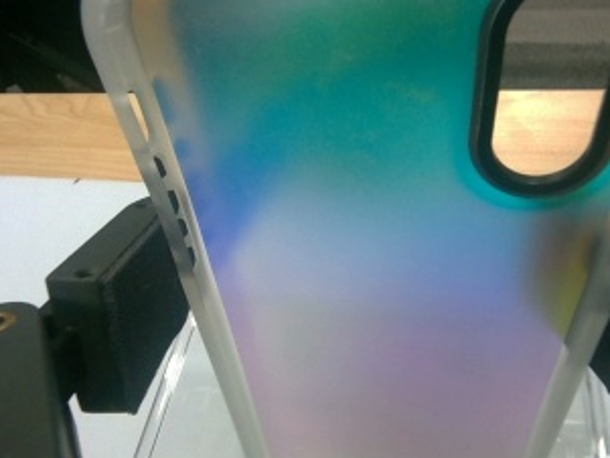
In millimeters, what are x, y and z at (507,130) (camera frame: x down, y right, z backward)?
(-56, 115, -244)

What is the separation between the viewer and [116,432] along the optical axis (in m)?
0.182

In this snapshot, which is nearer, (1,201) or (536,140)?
(536,140)

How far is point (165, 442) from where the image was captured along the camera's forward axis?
0.175 metres

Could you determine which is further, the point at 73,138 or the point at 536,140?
the point at 73,138

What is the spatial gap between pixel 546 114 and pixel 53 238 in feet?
0.943

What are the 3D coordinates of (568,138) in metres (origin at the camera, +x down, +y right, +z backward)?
(-0.050, 0.145, -0.233)

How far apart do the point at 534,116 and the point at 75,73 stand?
1429mm

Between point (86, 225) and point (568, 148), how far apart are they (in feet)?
0.882

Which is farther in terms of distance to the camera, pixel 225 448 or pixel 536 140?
pixel 536 140

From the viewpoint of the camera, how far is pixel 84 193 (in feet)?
0.877

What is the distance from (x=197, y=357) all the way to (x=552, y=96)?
0.241 meters

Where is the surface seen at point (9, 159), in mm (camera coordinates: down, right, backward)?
(-53, -221, -339)

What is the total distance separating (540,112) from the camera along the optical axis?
24.6 centimetres

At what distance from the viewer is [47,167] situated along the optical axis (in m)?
0.324

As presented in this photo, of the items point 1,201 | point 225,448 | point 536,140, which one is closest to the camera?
point 225,448

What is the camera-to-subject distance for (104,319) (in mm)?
70

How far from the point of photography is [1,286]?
0.241 metres

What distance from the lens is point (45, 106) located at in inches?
14.59

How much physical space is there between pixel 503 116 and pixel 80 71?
1.413m

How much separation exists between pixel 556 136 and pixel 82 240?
0.876 feet

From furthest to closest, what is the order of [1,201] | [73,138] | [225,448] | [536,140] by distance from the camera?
[73,138] → [1,201] → [536,140] → [225,448]

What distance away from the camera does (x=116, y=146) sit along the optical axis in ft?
1.050
